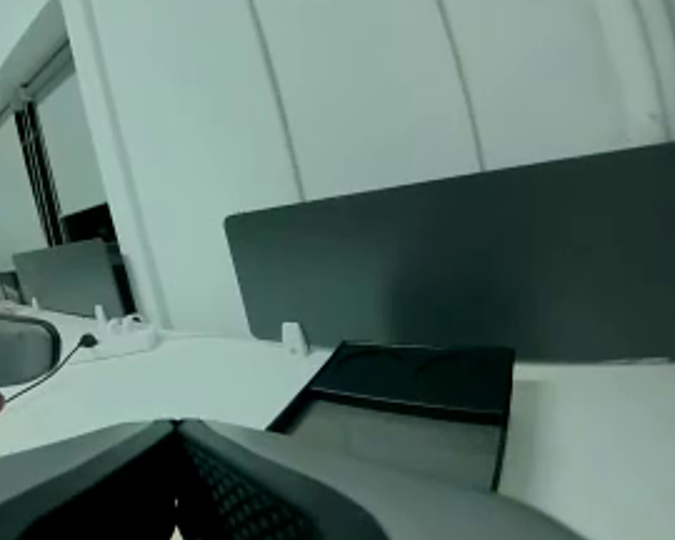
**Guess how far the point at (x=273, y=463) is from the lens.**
0.089 meters

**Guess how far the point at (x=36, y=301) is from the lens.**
1.150 meters

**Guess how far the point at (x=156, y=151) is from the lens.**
0.787 meters

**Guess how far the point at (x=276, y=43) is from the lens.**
0.612 meters

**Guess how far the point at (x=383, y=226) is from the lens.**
0.521 meters

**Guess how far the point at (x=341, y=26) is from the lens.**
0.565 meters

